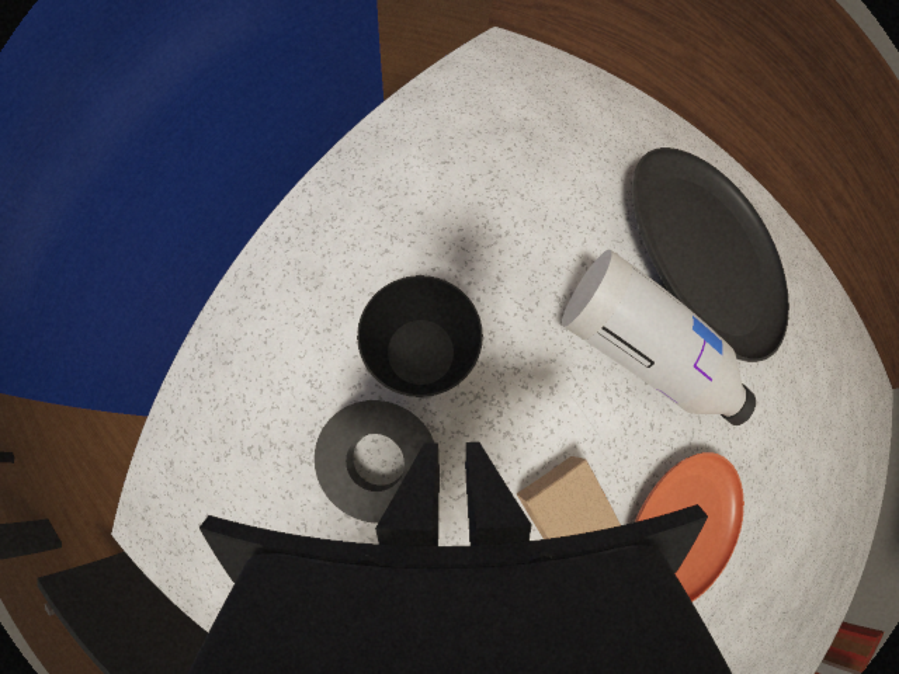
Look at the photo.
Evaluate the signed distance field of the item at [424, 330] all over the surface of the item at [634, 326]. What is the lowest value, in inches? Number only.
2.2

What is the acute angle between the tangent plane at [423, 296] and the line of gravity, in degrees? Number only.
13

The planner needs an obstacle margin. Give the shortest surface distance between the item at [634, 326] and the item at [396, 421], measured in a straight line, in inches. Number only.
3.9

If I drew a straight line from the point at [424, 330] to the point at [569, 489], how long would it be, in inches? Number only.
5.0

